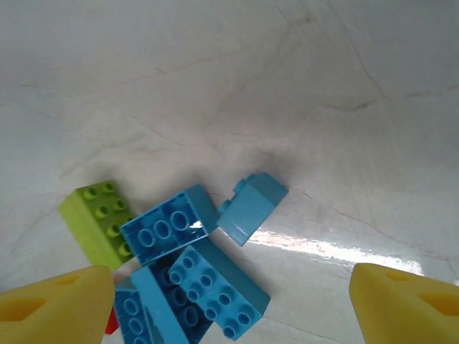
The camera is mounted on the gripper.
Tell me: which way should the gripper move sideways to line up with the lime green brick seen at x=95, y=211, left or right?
left
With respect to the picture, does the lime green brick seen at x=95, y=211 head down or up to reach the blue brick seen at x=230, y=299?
down
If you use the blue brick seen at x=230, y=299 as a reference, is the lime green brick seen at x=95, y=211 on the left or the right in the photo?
left
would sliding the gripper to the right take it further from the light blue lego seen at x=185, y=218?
yes
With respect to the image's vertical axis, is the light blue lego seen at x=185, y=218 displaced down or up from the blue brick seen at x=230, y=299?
up
